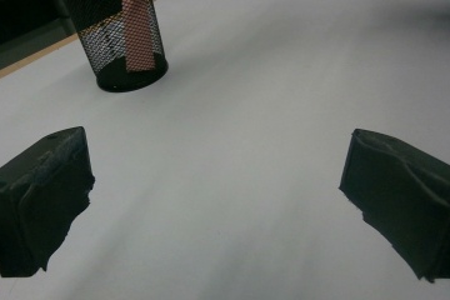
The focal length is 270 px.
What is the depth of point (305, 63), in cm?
27.5
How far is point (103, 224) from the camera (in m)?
0.166
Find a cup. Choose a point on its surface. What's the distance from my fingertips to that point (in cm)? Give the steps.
Where the fingertips would meet: pixel (222, 165), depth ≈ 11.2 cm
Cup: pixel (120, 48), depth ≈ 26.5 cm
Forward = object depth − fingertip depth = 26.5 − 11.2 = 15.3 cm
Right of the fingertips ≈ -8.5 cm
Down from the fingertips ≈ -10.6 cm
Straight-line distance = √(forward² + right² + down²) = √(15.3² + (-8.5)² + (-10.6)²) = 20.5 cm
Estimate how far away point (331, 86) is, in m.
0.237
